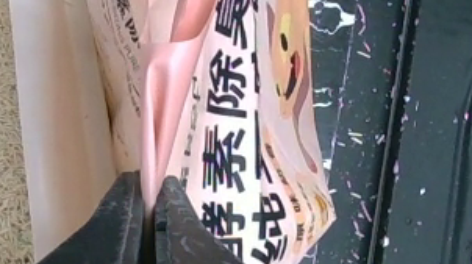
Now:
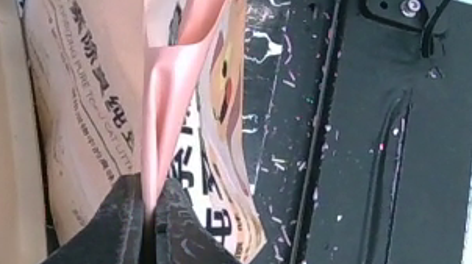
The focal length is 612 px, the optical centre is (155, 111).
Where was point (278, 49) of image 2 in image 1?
[351, 19]
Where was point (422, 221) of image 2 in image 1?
out of view
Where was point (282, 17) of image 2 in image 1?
out of view
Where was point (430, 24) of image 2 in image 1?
out of view
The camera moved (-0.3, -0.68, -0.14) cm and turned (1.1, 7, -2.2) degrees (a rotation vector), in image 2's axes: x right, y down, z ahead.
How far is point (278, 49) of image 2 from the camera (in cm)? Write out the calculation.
Match in image 1: (351, 19)
Lens distortion: small
Corrected for the turn = (351, 19) rotated by (-1.1, -7, 2.2) degrees = (274, 40)
Disparity in y = 40 - 49 = -9 px, too small to triangulate
Depth ≈ 45.0 cm
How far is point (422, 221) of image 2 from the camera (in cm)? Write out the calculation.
Match in image 1: out of view, so can't triangulate
Depth ≈ 43.9 cm
